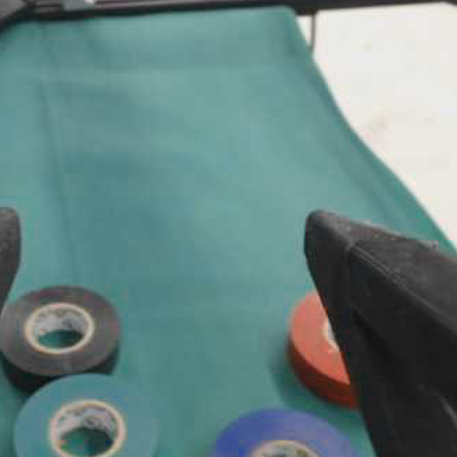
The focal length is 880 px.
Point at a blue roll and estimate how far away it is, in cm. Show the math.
Pixel: (266, 439)
Opposite edges: (214, 450), (353, 450)
Span in the image = 353 - 214 = 139 px
Real span ≈ 6.9 cm
Distance from the camera = focal length × real span / span in the image = 880 × 6.9 / 139 = 43.7 cm
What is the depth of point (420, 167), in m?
2.114
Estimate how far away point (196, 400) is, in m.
0.475
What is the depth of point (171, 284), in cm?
54.5
